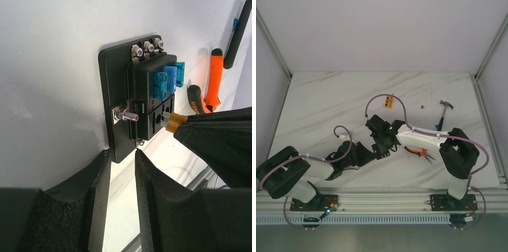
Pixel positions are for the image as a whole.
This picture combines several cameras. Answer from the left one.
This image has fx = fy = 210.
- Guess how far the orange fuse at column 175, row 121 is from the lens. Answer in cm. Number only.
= 15
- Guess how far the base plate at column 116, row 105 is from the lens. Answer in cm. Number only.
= 14
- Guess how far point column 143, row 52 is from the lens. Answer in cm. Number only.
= 15
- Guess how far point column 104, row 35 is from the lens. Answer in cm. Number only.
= 12
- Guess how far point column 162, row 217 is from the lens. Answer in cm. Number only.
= 7
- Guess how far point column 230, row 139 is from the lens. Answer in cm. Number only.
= 13
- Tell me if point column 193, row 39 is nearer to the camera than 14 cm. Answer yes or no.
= No
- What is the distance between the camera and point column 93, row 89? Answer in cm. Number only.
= 13
